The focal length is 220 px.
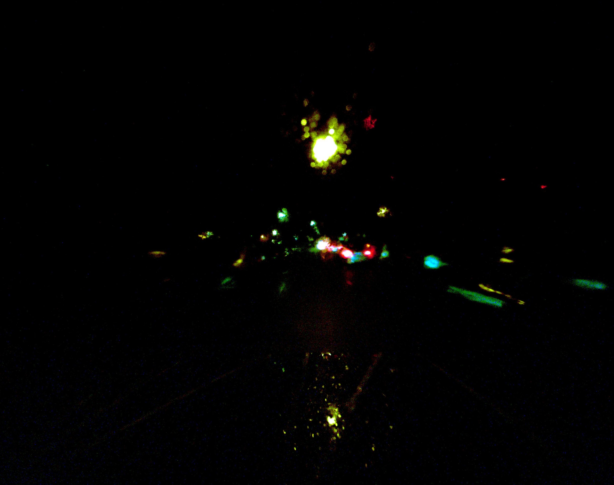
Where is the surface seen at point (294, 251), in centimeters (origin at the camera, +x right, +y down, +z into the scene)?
(-199, 101, 3099)

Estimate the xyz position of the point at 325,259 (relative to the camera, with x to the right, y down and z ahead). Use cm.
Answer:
(152, 125, 1879)

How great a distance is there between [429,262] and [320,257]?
1267 cm

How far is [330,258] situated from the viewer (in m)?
19.5

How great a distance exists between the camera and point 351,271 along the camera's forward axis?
441 inches

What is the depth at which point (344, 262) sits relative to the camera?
16.0m

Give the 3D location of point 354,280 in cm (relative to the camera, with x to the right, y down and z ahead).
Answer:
(188, 143, 871)

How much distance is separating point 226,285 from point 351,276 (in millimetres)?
5452

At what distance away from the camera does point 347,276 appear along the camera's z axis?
9639 millimetres

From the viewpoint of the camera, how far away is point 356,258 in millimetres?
12784

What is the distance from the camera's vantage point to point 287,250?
1860cm

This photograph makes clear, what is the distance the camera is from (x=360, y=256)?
12885 mm

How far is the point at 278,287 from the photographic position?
327 inches

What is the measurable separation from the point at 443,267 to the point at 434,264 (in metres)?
0.41

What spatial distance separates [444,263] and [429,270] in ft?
2.41

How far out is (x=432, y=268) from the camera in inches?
387
